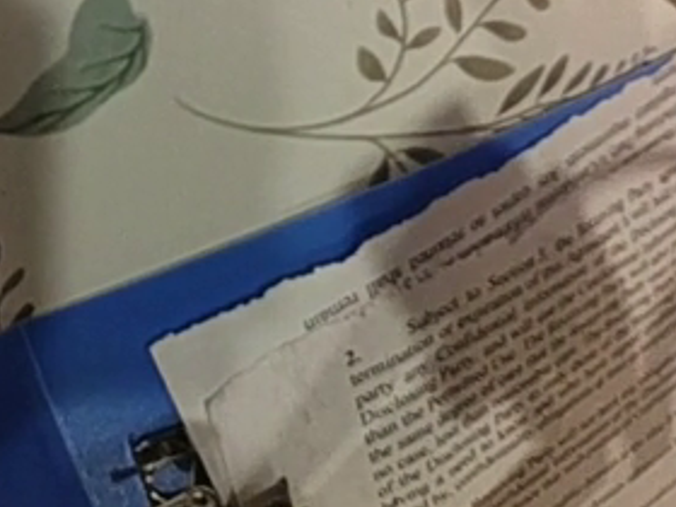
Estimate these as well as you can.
At what distance from the camera does the point at [27, 220] appear?
1. 183 millimeters
2. 110 millimeters
3. 303 millimeters
4. 67 millimeters
2. 110 millimeters
depth from camera for the point at [315, 112]
1. 853 millimeters
2. 128 millimeters
3. 241 millimeters
4. 454 millimeters
2. 128 millimeters
Please identify which of the point at [153, 117] and the point at [542, 252] is nearest the camera.
1. the point at [542, 252]
2. the point at [153, 117]
2. the point at [153, 117]
Give the depth of the point at [609, 324] relative to the camera.
1. 311 millimeters
2. 176 millimeters
2. 176 millimeters
Camera-wise, the point at [397, 327] or the point at [667, 18], which is closer?
1. the point at [397, 327]
2. the point at [667, 18]
1. the point at [397, 327]
